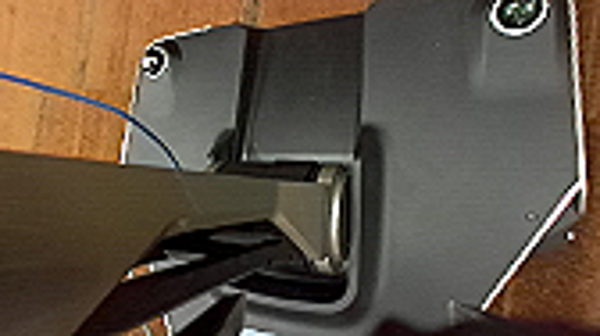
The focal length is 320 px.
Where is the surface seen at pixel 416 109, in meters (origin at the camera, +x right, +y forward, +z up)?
(0.141, 0.390, 0.071)

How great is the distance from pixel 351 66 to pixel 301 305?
32.6 cm

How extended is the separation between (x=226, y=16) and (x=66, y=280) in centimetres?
85.0

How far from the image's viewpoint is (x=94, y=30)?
1.00 metres

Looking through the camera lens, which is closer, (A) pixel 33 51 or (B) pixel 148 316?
(B) pixel 148 316

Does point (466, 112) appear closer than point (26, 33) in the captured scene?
Yes

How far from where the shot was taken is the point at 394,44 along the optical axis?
1.345 ft

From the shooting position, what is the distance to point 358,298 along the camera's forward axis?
1.168ft

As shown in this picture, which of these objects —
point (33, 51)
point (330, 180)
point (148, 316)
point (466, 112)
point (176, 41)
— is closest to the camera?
point (148, 316)

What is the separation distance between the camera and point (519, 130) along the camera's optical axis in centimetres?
35.2

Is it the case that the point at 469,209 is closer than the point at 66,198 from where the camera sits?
No

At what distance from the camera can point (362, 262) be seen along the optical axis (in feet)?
1.16

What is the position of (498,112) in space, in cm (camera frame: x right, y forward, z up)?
(22.3, 36.2, 6.2)

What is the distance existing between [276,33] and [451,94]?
30.2cm

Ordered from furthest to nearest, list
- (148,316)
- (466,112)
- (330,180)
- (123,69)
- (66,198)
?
1. (123,69)
2. (466,112)
3. (330,180)
4. (148,316)
5. (66,198)

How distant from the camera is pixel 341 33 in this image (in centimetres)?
48.7

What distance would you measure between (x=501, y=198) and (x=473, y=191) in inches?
1.11

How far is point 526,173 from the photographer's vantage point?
34.2 centimetres

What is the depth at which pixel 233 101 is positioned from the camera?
19.38 inches

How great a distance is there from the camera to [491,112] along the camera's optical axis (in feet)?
1.20

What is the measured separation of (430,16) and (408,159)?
0.594ft

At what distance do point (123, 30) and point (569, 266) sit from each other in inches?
48.21

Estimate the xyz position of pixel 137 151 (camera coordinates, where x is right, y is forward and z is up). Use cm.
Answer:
(-28.1, 56.0, 2.8)
